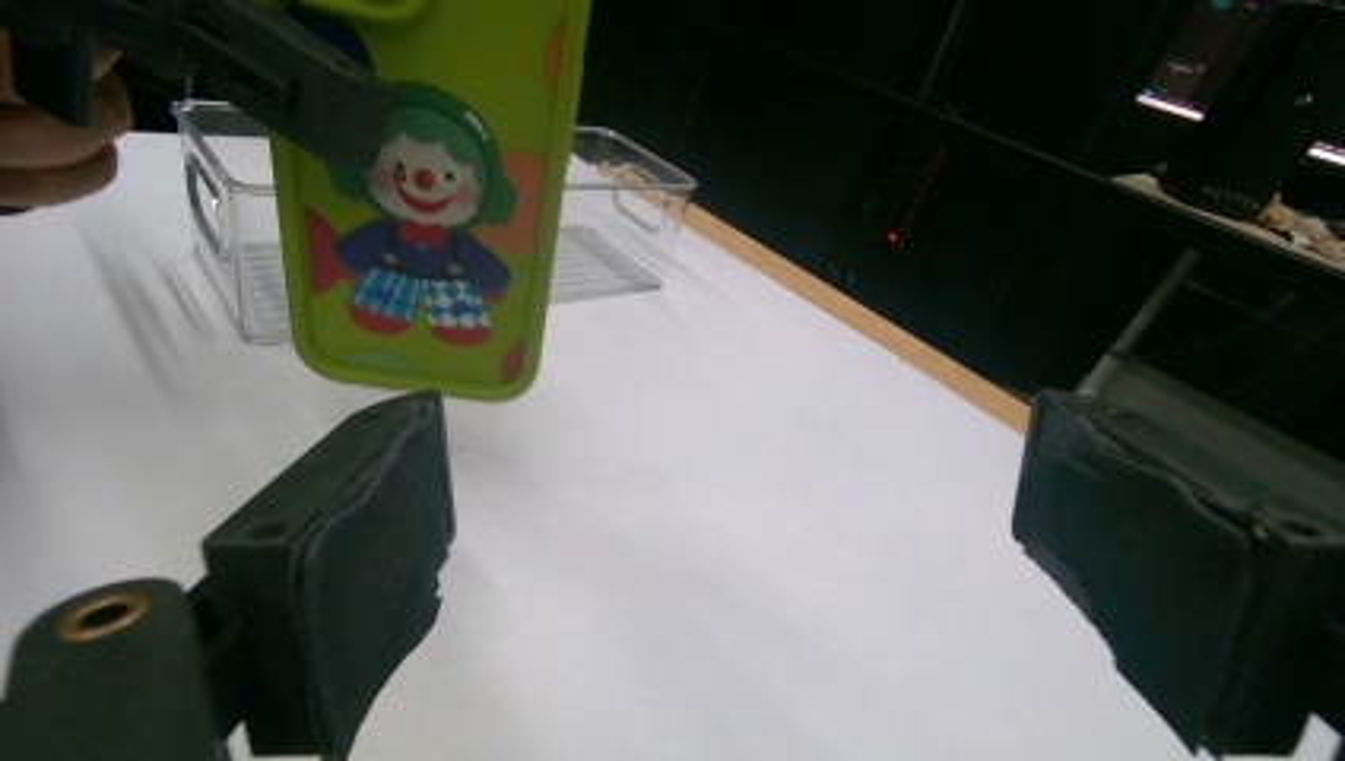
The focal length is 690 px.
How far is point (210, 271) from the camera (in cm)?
32.8
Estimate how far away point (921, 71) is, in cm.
178.0
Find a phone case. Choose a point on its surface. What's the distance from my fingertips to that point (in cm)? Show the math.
Where the fingertips would meet: at (725, 420), depth ≈ 11.2 cm
Phone case: at (417, 233), depth ≈ 19.2 cm
Ahead = object depth − fingertip depth = 19.2 − 11.2 = 8.0 cm
Right of the fingertips ≈ -8.0 cm
Down from the fingertips ≈ -4.8 cm
Straight-line distance = √(ahead² + right² + down²) = √(8.0² + (-8.0)² + (-4.8)²) = 12.3 cm
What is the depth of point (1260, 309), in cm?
138.4
